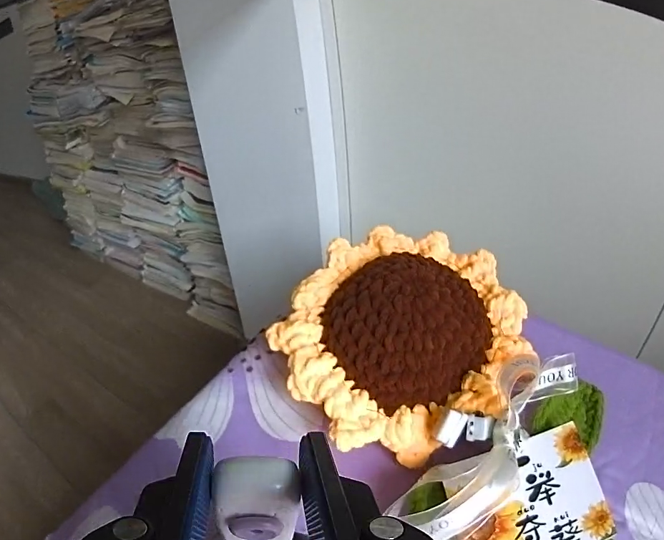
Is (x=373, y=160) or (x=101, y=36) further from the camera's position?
(x=101, y=36)

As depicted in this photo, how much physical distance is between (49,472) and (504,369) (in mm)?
967

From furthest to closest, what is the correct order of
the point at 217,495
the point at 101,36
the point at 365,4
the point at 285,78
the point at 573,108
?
the point at 101,36 > the point at 285,78 > the point at 365,4 > the point at 573,108 > the point at 217,495

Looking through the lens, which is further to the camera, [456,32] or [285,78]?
[285,78]

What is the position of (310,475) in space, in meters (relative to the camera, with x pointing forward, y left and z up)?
(0.099, 0.004, -0.050)

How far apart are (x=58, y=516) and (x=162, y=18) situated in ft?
3.328

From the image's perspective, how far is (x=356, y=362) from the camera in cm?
30.3

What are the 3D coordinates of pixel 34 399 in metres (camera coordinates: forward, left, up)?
(0.927, 0.773, -0.326)

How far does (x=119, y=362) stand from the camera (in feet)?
3.407

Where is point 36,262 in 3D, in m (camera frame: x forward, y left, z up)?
(1.465, 1.153, 0.064)

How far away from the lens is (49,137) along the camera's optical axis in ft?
3.853

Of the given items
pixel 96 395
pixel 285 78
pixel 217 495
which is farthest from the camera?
pixel 96 395

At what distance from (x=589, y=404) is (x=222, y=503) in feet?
1.023

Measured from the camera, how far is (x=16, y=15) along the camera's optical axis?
137.3 cm

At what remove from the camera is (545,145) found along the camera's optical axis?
19.57 inches

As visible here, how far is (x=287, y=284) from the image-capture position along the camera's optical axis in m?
0.813

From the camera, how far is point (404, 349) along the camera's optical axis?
29.3 cm

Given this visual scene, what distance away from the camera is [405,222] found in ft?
2.236

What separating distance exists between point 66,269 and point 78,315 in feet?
1.014

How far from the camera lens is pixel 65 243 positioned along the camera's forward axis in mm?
1555

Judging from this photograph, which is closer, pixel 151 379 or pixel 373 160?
pixel 373 160

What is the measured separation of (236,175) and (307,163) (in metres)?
0.151

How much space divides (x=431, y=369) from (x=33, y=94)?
55.52 inches
